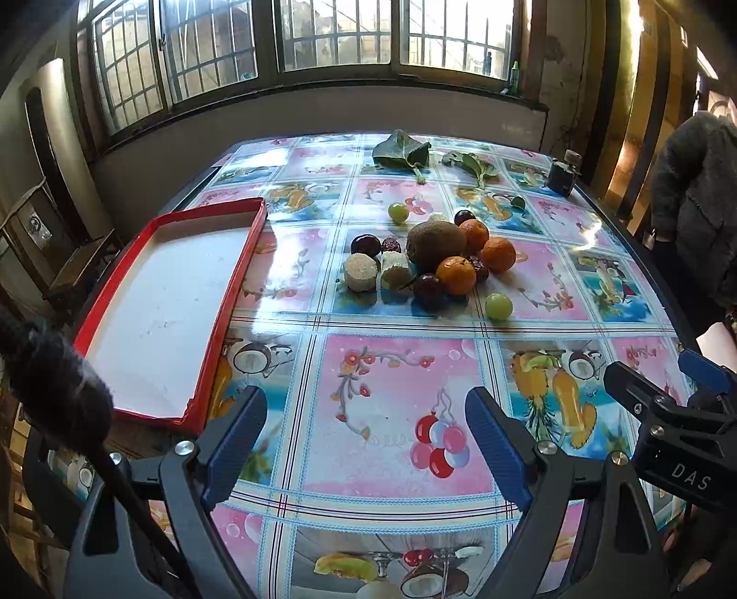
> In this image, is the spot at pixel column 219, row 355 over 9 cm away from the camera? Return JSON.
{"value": true}
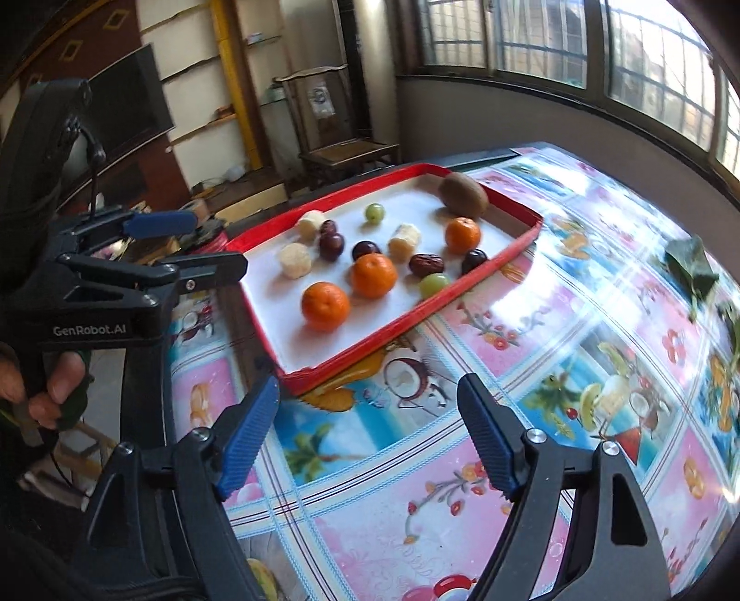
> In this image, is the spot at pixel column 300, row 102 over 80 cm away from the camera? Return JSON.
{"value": true}
